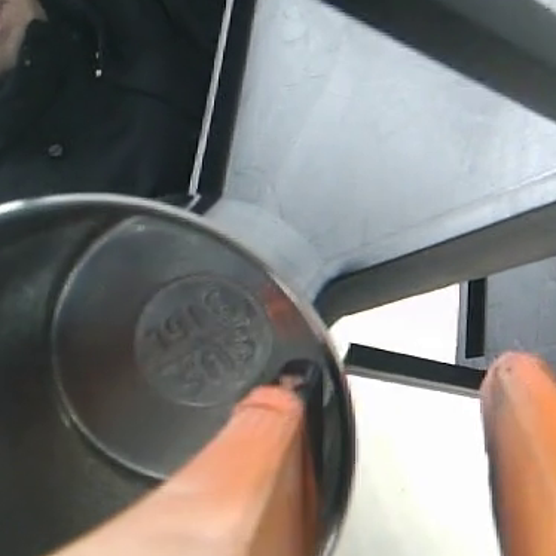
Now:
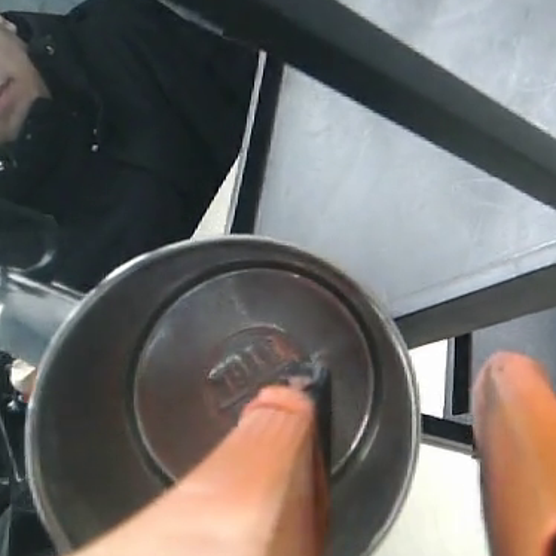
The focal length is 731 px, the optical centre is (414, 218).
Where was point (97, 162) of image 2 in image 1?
[100, 88]
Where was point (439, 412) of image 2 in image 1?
[451, 357]
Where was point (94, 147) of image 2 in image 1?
[97, 72]
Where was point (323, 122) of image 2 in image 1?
[299, 27]
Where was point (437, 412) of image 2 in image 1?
[449, 357]
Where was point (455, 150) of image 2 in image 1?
[392, 34]
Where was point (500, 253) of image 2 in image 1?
[493, 185]
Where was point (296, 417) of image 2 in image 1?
on the gripper
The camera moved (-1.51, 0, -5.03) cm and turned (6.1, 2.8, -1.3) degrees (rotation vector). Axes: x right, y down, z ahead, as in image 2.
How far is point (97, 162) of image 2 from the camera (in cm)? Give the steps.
Match in image 1: (100, 88)
Lens distortion: small
With the camera's turn undone = (100, 88) rotated by (-6.1, -2.8, 1.3) degrees = (64, 158)
Shift in x = 64 - 97 = -33 px
Pixels from centre = 64 - 414 = -350 px
Depth = (focal length * move right - pixels from centre * move ahead) / shift = (731 * (-1.51) - (-350) * (-5.03)) / (-33) = (-1103.81 - 1760.5) / (-33) = -2864.31 / (-33) = 86.8 cm
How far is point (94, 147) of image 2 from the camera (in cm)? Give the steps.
Match in image 1: (97, 72)
Lens distortion: small
With the camera's turn undone = (97, 72) rotated by (-6.1, -2.8, 1.3) degrees = (62, 142)
Shift in x = 62 - 94 = -32 px
Pixels from centre = 62 - 414 = -352 px
Depth = (focal length * move right - pixels from centre * move ahead) / shift = (731 * (-1.51) - (-352) * (-5.03)) / (-32) = (-1103.81 - 1770.56) / (-32) = -2874.37 / (-32) = 89.8 cm
